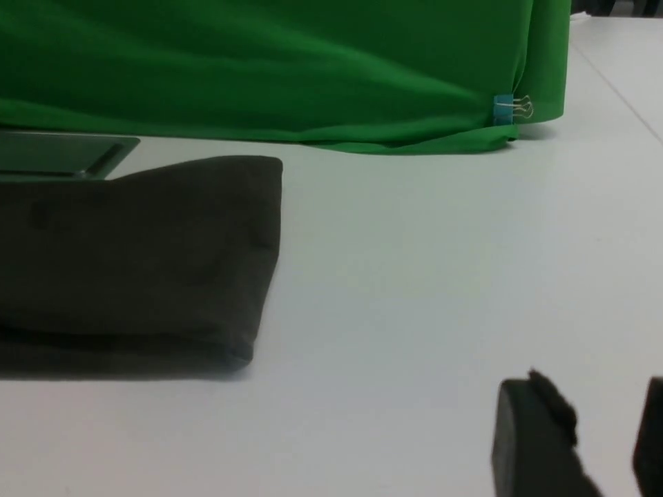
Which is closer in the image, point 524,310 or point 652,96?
point 524,310

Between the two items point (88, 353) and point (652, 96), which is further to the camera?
point (652, 96)

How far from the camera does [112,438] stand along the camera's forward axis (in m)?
0.319

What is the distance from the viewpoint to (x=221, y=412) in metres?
0.332

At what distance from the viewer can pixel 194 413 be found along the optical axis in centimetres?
33.2

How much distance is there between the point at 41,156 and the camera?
24.78 inches

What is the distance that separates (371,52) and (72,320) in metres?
0.391

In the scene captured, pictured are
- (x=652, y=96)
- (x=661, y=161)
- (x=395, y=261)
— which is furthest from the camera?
(x=652, y=96)

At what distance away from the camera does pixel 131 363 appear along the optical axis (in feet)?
1.201

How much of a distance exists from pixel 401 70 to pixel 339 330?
329 mm

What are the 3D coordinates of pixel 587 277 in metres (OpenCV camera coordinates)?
(0.180, 0.021, 0.433)

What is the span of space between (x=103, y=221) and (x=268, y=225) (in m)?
0.131

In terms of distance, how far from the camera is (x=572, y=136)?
0.669 meters

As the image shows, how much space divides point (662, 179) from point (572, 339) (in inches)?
10.97

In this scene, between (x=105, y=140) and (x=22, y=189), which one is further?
(x=105, y=140)

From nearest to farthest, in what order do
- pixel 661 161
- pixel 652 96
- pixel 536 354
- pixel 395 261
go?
1. pixel 536 354
2. pixel 395 261
3. pixel 661 161
4. pixel 652 96

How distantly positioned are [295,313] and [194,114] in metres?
0.336

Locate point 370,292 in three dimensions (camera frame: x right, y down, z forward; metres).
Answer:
(0.027, 0.030, 0.424)

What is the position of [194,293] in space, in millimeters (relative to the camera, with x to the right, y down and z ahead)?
(-84, 28, 390)

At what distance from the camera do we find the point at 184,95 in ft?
2.141

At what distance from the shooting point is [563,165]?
0.603 metres

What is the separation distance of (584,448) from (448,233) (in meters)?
0.221

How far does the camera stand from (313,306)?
1.352ft
